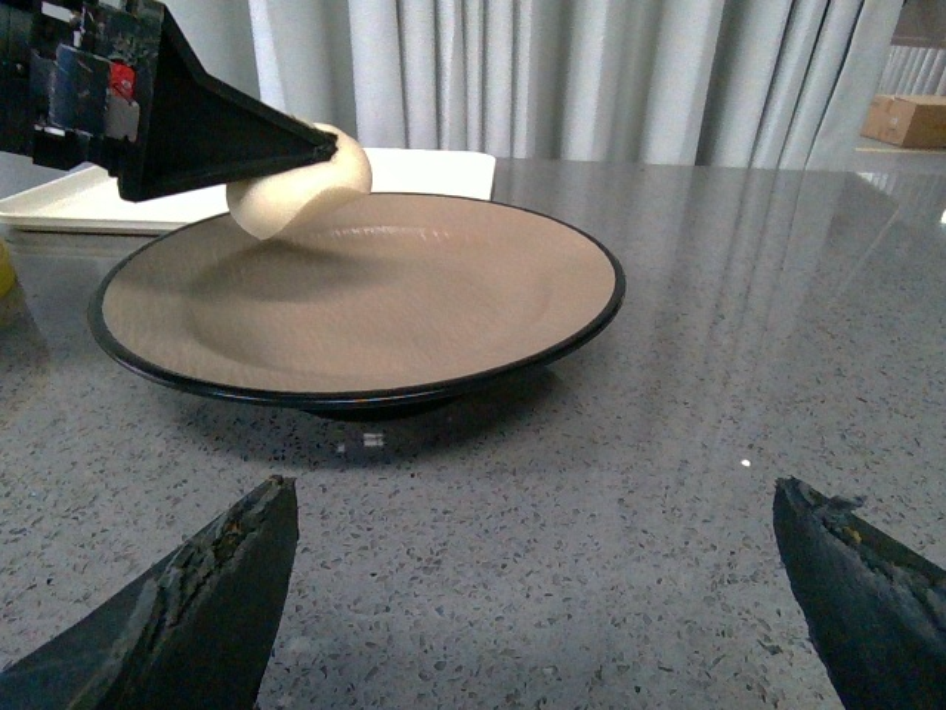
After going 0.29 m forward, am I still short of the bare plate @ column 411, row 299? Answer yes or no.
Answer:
No
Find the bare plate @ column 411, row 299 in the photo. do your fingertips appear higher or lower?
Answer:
The fingertips are lower in the photo.
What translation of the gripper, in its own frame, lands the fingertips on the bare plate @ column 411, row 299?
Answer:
Shift 4.0 cm left, 5.1 cm down and 19.6 cm forward.
